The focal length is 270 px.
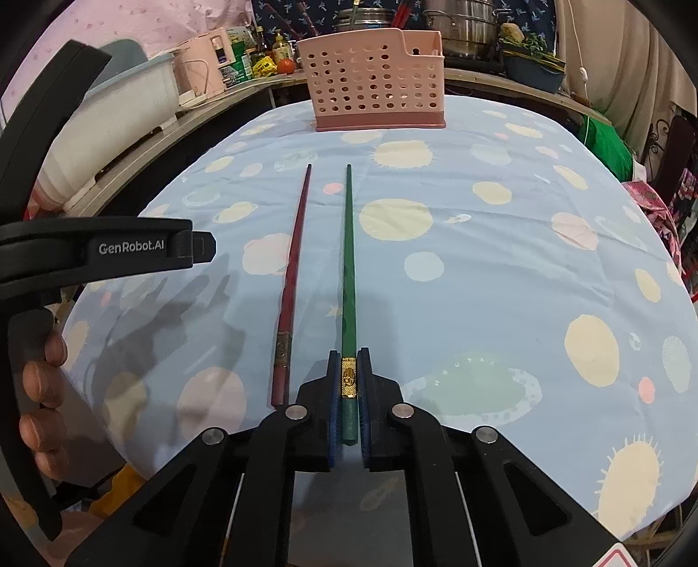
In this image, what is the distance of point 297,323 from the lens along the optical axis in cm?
14.8

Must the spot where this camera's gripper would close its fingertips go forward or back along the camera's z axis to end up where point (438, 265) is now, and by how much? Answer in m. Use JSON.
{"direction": "forward", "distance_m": 0.030}

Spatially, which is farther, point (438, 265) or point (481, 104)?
point (481, 104)

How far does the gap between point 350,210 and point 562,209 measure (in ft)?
0.625

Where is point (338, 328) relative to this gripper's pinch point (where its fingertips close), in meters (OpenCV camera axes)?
(-0.008, -0.018, 0.013)

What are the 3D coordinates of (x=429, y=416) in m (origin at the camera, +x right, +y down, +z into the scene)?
(0.024, 0.037, 0.074)

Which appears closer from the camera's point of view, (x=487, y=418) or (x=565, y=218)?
(x=487, y=418)

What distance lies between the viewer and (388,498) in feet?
0.288

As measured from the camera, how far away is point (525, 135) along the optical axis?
0.282 meters

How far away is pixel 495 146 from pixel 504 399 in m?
0.286

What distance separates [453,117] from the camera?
33.0 centimetres

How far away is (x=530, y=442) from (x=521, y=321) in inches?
2.62

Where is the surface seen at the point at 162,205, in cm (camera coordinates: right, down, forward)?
(-25.6, -11.9, 28.8)

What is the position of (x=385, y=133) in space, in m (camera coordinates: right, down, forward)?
(0.044, -0.202, 0.297)

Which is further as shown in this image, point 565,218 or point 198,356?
point 565,218

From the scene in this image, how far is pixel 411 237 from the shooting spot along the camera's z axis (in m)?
0.178

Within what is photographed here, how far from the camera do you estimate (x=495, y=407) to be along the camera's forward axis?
0.342 feet

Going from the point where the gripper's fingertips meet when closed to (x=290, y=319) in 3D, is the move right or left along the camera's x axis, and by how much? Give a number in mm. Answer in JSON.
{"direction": "left", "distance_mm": 34}

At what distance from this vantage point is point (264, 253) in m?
0.188

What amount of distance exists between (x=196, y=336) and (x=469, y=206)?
0.718 ft

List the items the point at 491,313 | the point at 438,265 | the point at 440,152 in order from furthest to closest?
the point at 440,152, the point at 438,265, the point at 491,313

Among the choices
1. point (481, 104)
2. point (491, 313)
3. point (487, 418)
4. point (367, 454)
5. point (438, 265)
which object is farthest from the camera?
point (481, 104)

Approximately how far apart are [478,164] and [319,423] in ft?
0.875

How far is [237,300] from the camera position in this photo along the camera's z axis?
0.165 m

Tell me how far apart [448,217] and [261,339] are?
0.152m

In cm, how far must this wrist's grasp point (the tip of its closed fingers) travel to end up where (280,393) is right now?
3.8

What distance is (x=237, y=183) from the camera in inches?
10.70
